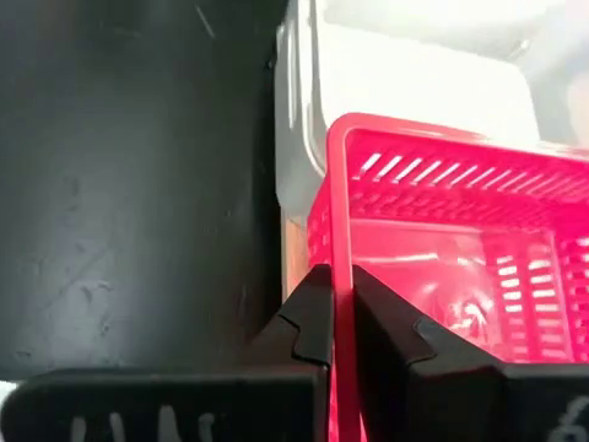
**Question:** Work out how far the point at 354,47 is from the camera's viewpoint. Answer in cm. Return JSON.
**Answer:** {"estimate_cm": 26.9}

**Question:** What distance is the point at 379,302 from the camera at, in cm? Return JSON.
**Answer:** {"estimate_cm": 8.0}

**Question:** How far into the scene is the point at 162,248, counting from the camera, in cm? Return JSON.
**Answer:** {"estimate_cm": 25.0}

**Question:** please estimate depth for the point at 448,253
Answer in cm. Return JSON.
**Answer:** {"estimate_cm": 18.8}

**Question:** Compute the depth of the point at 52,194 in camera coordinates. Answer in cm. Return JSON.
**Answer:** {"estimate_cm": 24.1}

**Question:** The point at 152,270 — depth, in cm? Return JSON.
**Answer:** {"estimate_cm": 24.5}

